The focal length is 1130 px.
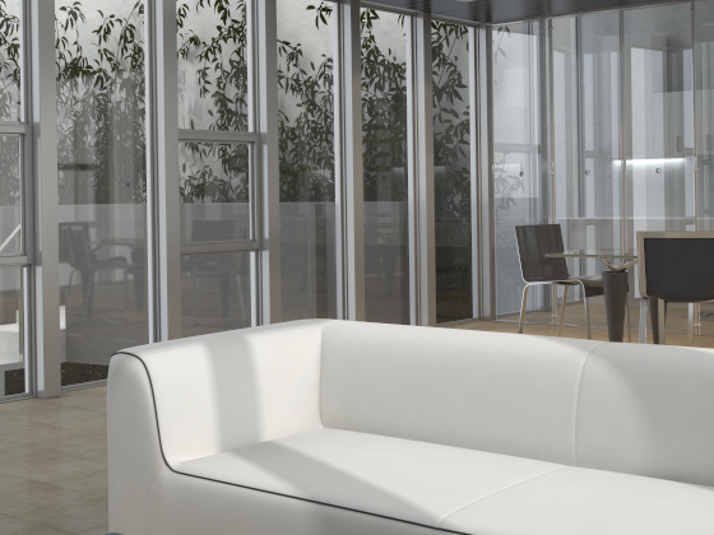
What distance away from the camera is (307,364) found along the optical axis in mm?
3962

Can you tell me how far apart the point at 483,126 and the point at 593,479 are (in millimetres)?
7332

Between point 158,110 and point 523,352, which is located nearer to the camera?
point 523,352

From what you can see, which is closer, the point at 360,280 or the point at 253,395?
the point at 253,395

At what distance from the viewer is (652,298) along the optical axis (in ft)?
26.2

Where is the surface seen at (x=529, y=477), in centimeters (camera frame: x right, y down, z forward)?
(48, 58, 314)

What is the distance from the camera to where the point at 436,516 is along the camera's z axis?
2839 mm

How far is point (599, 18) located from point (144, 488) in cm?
697

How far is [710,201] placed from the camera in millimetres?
8746

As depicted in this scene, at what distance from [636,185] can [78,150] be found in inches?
179

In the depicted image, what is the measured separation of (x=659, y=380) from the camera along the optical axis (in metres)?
3.14

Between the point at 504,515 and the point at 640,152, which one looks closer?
the point at 504,515

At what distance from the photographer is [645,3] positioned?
354 inches

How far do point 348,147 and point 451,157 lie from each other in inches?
56.8

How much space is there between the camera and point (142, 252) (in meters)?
7.46

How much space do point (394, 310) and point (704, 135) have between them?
9.45 ft

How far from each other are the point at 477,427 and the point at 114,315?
4254 millimetres

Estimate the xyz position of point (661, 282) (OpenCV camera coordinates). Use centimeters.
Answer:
(183, 9, 673)

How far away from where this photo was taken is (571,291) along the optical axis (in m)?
9.65

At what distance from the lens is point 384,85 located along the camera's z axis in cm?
921

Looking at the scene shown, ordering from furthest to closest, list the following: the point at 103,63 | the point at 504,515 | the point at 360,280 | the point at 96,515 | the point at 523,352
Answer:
1. the point at 360,280
2. the point at 103,63
3. the point at 96,515
4. the point at 523,352
5. the point at 504,515

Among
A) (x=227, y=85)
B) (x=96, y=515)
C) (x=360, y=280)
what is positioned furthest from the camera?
(x=360, y=280)

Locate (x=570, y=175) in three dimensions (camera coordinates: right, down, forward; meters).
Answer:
(1.83, -0.79, 9.58)
